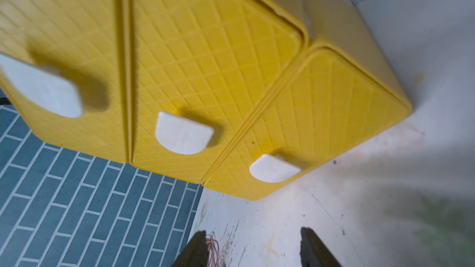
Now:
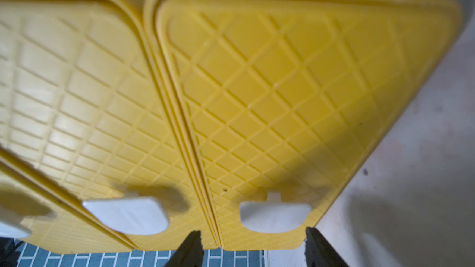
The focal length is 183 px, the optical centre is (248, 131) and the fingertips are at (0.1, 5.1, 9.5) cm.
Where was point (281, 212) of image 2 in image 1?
[282, 168]
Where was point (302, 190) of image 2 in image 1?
[296, 160]
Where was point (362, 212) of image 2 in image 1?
[323, 183]
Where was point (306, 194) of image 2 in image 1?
[297, 163]
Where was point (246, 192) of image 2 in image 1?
[264, 149]
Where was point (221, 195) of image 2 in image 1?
[246, 145]
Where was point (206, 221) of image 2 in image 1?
[215, 159]
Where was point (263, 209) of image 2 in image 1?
[273, 162]
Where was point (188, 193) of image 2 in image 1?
[228, 135]
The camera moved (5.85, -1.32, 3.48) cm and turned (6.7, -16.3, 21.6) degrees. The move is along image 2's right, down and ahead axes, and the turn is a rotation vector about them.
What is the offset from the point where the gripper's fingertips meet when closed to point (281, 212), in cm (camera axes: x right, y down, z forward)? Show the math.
Match in image 1: (282, 168)
Lens distortion: small
Corrected for the turn = (282, 168) rotated by (-6.7, 16.3, -21.6) degrees = (359, 168)
Shift in x = 359 − 281 = 78 px
Pixels from centre = 359 − 248 = 111 px
Depth = (focal length × move right − pixels from centre × move ahead) / shift = (183 × 5.85 − 111 × 3.48) / 78 = (1070.55 − 386.28) / 78 = 684.27 / 78 = 8.8 cm
Right of the camera ≈ 1.6 cm
Down from the camera ≈ 3.6 cm
Offset = (right, down, depth) − fingertips = (1.6, 3.6, 8.8) − (0.1, 5.1, 9.5) = (1.5, -1.5, -0.7) cm
Between the fingers? maybe
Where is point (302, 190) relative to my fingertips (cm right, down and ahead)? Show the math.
Match in image 1: (296, 160)
Lens distortion: small
Corrected for the turn = (296, 160) rotated by (-6.7, 16.3, -21.6) degrees = (372, 154)
Shift in x = 372 − 302 = 70 px
Pixels from centre = 372 − 248 = 124 px
Depth = (focal length × move right − pixels from centre × move ahead) / shift = (183 × 5.85 − 124 × 3.48) / 70 = (1070.55 − 431.52) / 70 = 639.03 / 70 = 9.1 cm
Right of the camera ≈ 2.7 cm
Down from the camera ≈ 2.7 cm
Offset = (right, down, depth) − fingertips = (2.7, 2.7, 9.1) − (0.1, 5.1, 9.5) = (2.6, -2.4, -0.4) cm
Between the fingers? no
